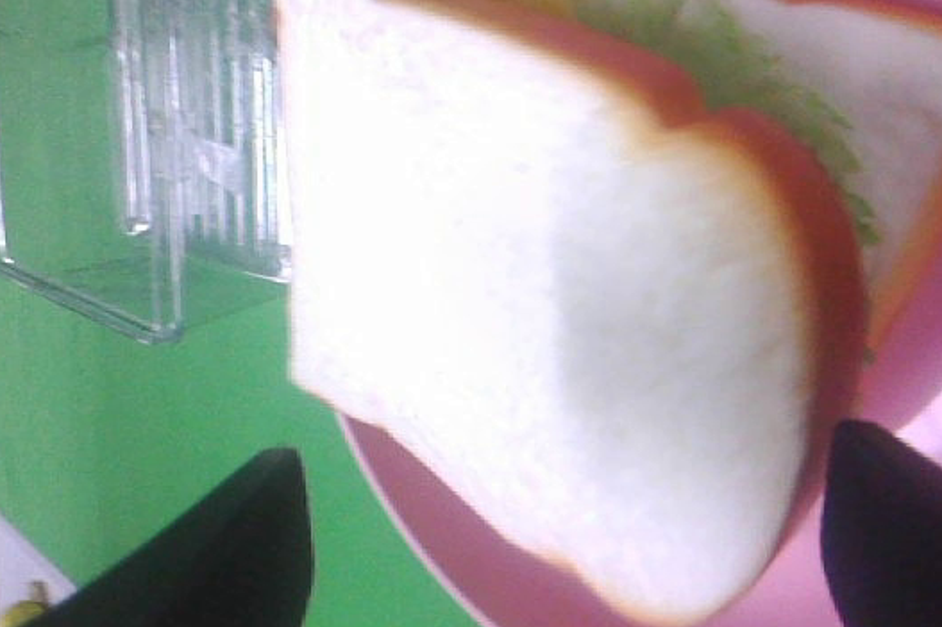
which way in the cam pic up or down so the jaws face the bread slice at pixel (x=578, y=281)
Answer: up
Along the approach axis only, how far from the fingertips to the bread slice at pixel (x=578, y=281)?
Answer: 3.5 cm
teleop check: sideways distance from claw to the bread slice at pixel (x=578, y=281)?
Answer: 0.5 cm to the right
